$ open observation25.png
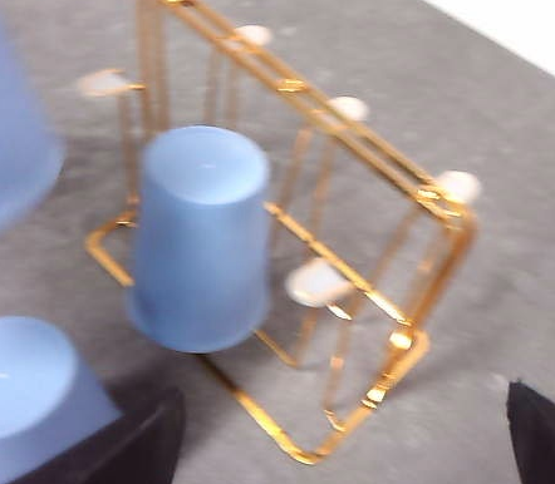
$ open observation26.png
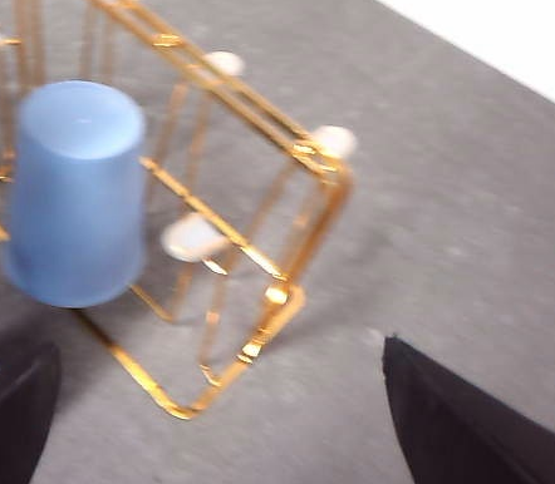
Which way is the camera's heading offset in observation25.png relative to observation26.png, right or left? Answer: Left
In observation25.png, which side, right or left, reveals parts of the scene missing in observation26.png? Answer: Left
